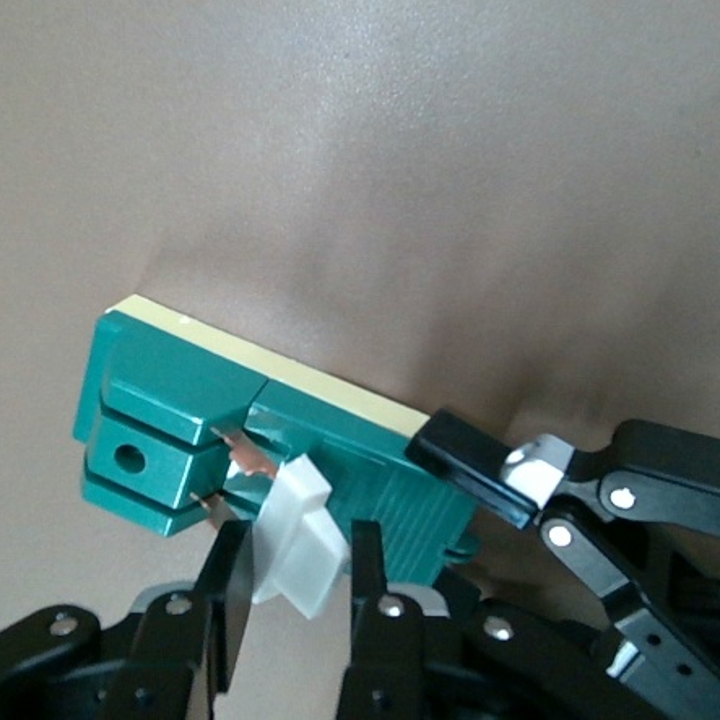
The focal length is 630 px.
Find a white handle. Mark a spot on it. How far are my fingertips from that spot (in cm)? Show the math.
Where the fingertips would meet: pixel (303, 561), depth ~ 16.4 cm
White handle: pixel (296, 533), depth ~ 15.7 cm
Forward = object depth - fingertip depth = 15.7 - 16.4 = -0.7 cm
Right of the fingertips ~ -0.1 cm
Down from the fingertips ~ -0.9 cm
Distance = sqrt(forward**2 + right**2 + down**2) = sqrt((-0.7)**2 + (-0.1)**2 + (-0.9)**2) = 1.1 cm
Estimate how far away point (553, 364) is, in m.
0.185
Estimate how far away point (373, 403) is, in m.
0.189
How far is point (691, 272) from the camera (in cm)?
17.1
